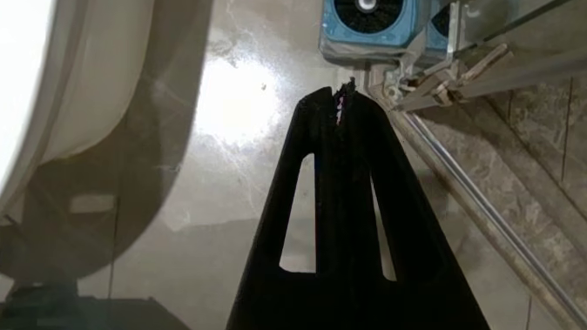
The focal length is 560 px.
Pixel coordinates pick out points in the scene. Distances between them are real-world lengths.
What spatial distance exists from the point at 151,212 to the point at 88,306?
168 millimetres

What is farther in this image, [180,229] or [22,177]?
[180,229]

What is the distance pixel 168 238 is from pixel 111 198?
10.1cm

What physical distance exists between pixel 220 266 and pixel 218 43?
316 mm

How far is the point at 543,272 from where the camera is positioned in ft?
2.42

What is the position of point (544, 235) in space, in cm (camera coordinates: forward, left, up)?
(73.6, -32.4, -9.1)

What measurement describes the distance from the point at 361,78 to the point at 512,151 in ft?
0.73

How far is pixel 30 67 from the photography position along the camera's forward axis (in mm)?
385

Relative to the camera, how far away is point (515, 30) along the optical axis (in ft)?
1.08

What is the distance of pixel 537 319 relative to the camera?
30.73 inches

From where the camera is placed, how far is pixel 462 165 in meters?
0.73

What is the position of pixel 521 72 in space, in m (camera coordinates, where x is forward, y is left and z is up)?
(0.321, -0.130, 0.053)

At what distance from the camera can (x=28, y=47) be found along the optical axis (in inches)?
15.15

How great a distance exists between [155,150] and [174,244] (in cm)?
13.7

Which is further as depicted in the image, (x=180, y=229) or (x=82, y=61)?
(x=180, y=229)

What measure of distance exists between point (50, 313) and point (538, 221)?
63.6 centimetres

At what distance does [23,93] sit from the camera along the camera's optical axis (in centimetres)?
38.6

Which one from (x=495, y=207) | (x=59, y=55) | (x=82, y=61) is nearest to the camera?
(x=59, y=55)

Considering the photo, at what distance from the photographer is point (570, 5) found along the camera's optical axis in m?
0.26

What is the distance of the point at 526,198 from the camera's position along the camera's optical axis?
0.73m

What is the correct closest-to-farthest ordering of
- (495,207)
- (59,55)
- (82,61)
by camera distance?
(59,55), (82,61), (495,207)

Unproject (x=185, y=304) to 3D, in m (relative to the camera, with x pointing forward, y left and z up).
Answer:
(0.806, 0.157, -0.199)

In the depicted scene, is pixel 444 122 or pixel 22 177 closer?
pixel 22 177
